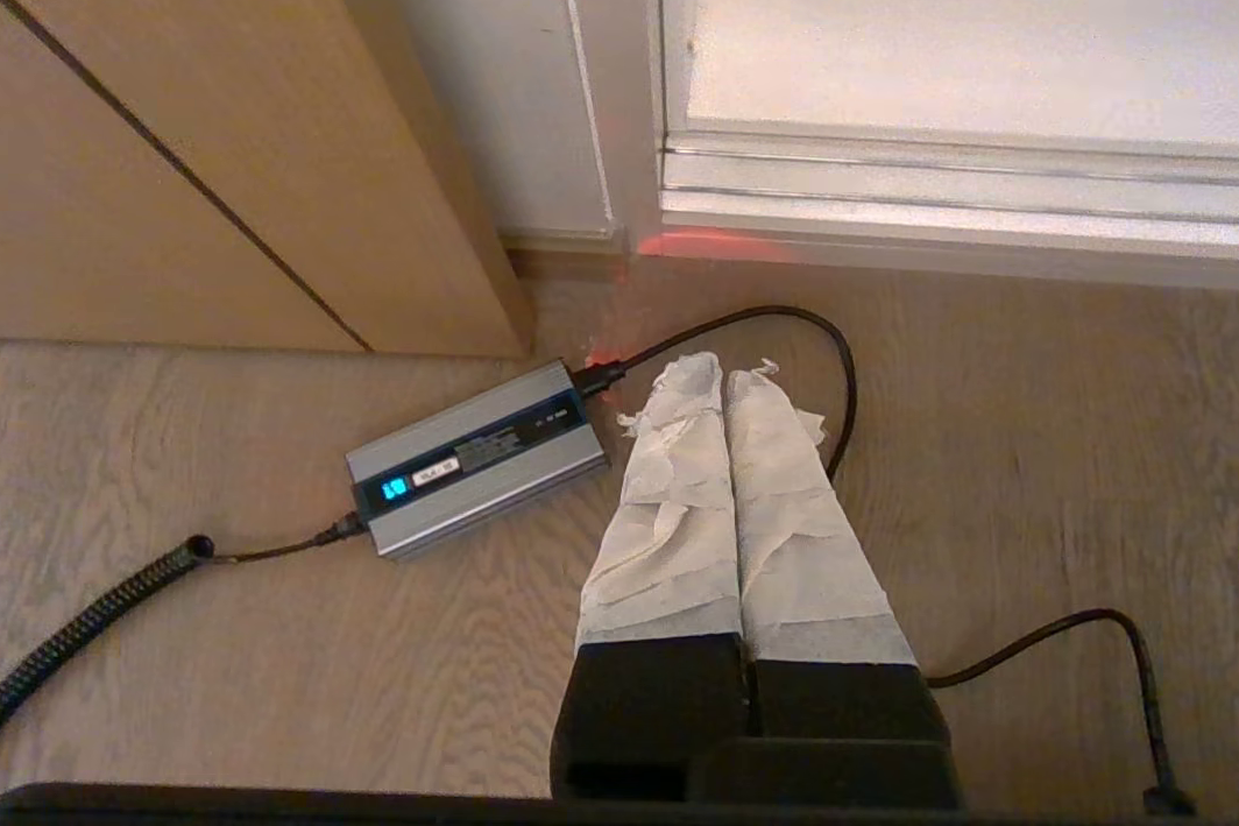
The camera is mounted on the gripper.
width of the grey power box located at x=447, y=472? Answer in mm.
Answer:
106 mm.
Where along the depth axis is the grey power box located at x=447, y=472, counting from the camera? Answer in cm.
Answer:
68.7 cm.
